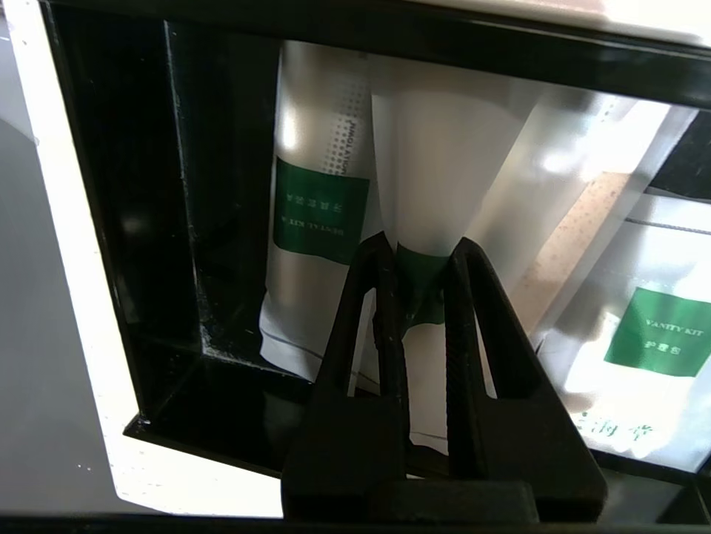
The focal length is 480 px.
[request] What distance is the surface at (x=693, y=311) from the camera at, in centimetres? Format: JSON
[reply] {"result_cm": 13.3}
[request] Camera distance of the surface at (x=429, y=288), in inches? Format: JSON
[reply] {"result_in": 4.7}
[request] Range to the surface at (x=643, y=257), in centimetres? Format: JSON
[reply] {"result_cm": 12.9}
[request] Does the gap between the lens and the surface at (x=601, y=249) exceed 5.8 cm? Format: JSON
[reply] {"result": true}
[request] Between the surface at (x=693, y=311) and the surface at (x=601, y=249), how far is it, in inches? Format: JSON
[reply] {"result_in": 1.3}
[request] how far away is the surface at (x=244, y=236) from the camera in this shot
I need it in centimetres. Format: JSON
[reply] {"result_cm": 16.8}
